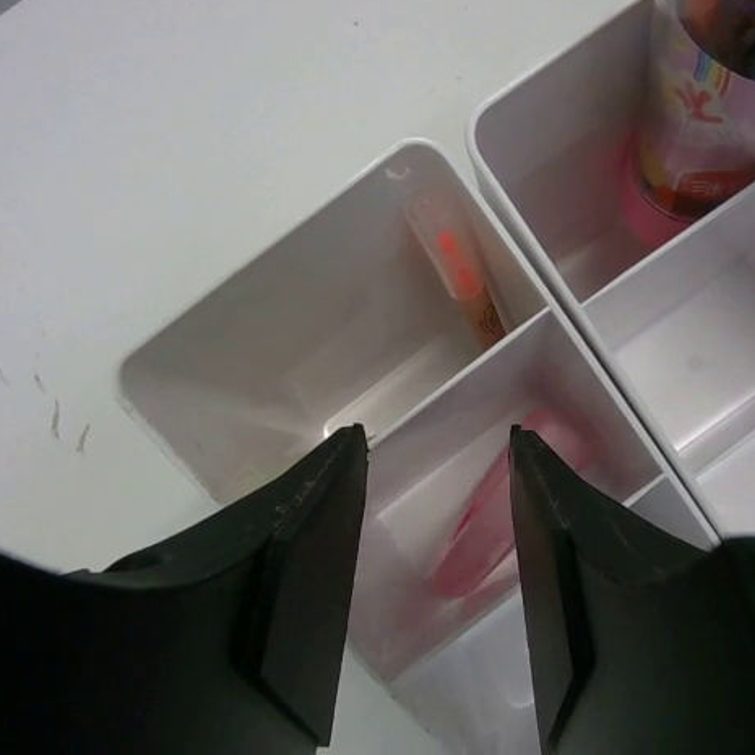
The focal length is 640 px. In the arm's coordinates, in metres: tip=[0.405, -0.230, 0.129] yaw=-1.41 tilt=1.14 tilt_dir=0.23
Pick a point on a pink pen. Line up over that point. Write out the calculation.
Pink pen: pixel (481, 538)
Where the gripper would land: (485, 482)
Gap right in the picture ≈ -0.001 m
Gap up in the picture ≈ -0.021 m
Picture right, in the arm's axes = (cos(yaw), sin(yaw)) = (cos(-1.41), sin(-1.41)) = (0.160, -0.987)
Picture up, in the arm's axes = (-sin(yaw), cos(yaw)) = (0.987, 0.160)
Move = gap right * picture right + gap up * picture up = -0.001 * (0.160, -0.987) + (-0.021) * (0.987, 0.160) = (-0.021, -0.002) m
Goal = tip + move = (0.405, -0.230) + (-0.021, -0.002) = (0.384, -0.232) m
Distance to move = sqrt((-0.021)^2 + (-0.002)^2) = 0.021 m
Lined up to begin with (within 0.02 m)? 0.021 >= 0.02, so no
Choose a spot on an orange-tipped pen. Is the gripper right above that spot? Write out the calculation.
Orange-tipped pen: pixel (455, 268)
Where the gripper would land: (485, 482)
Gap right in the picture ≈ 0.002 m
Gap up in the picture ≈ 0.053 m
Picture right, in the arm's axes = (cos(yaw), sin(yaw)) = (cos(-1.41), sin(-1.41)) = (0.160, -0.987)
Picture up, in the arm's axes = (-sin(yaw), cos(yaw)) = (0.987, 0.160)
Move = gap right * picture right + gap up * picture up = 0.002 * (0.160, -0.987) + 0.053 * (0.987, 0.160) = (0.053, 0.007) m
Goal = tip + move = (0.405, -0.230) + (0.053, 0.007) = (0.458, -0.223) m
Distance to move = sqrt(0.053^2 + 0.007^2) = 0.053 m
Lined up (within 0.02 m)? 0.053 >= 0.02, so no
